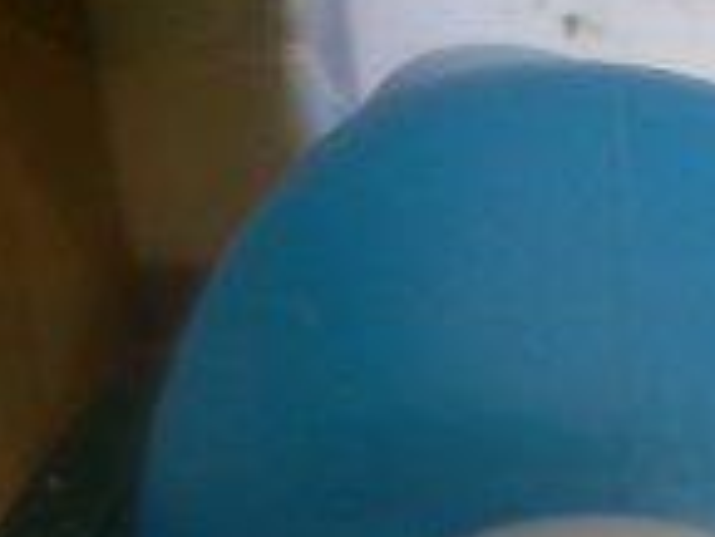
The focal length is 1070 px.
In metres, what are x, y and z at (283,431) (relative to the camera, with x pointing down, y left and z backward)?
(0.011, 0.005, -0.073)

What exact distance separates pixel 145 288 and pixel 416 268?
345 mm

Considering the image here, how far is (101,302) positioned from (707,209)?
31.4cm

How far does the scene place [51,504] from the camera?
0.272ft

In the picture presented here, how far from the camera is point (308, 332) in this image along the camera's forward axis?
0.241ft

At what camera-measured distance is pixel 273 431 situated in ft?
0.240

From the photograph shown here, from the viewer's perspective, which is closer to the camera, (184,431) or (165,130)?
(184,431)

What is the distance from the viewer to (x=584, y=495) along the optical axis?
0.223 feet

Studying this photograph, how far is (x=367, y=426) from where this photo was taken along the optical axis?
71 millimetres

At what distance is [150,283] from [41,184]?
0.273ft

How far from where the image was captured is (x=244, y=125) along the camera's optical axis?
0.398 metres

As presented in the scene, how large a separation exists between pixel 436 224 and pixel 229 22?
1.095ft

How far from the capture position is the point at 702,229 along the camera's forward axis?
0.073 metres

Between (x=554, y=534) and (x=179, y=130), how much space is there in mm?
349

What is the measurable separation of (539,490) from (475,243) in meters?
0.017

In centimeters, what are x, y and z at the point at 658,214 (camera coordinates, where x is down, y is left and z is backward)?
(-0.4, -2.1, -7.3)

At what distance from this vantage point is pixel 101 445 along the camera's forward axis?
93mm

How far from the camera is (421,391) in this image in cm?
7.0

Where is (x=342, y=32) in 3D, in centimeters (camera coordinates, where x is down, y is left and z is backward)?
(-8.3, 0.5, -39.0)
